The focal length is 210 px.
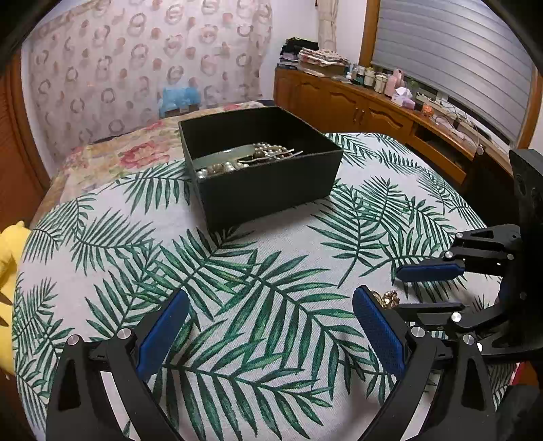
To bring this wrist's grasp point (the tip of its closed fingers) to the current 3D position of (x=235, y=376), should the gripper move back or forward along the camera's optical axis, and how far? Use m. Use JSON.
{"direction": "back", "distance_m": 0.027}

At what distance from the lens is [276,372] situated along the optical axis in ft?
0.35

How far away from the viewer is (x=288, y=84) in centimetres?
163.7

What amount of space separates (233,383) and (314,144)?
21.7 centimetres

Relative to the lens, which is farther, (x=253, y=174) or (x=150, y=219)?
(x=150, y=219)

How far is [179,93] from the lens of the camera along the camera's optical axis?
56.09 inches

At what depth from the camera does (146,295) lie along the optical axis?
13.0cm

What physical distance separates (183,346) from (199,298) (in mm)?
37

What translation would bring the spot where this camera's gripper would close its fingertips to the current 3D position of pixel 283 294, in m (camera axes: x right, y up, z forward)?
(0.009, -0.010, 0.012)

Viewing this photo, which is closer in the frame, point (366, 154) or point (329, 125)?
point (366, 154)

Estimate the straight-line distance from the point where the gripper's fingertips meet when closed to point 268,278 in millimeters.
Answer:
19

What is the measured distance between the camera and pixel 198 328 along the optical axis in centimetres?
12.1

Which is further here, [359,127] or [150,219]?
[359,127]

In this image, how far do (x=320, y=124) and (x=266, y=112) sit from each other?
1546mm

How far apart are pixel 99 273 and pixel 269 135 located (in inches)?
9.93

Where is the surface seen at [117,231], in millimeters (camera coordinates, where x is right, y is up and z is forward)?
(-149, -1, 164)

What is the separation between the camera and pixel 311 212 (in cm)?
19.5

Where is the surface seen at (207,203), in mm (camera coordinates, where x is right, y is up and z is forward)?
(-45, 20, 144)

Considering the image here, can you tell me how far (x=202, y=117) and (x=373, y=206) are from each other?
0.710 feet

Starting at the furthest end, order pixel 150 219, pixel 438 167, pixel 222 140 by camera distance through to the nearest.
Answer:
pixel 438 167 > pixel 222 140 > pixel 150 219

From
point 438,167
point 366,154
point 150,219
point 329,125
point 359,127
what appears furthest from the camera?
point 329,125

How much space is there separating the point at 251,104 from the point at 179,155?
74.1 centimetres

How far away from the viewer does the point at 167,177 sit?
21.8cm

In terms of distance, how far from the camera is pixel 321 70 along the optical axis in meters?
1.27

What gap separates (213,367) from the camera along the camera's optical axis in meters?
0.11

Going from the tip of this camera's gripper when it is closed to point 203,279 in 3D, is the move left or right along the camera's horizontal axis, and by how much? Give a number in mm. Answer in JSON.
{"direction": "left", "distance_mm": 49}

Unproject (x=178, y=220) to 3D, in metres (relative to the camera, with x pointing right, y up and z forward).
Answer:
(-0.085, 0.009, 0.178)
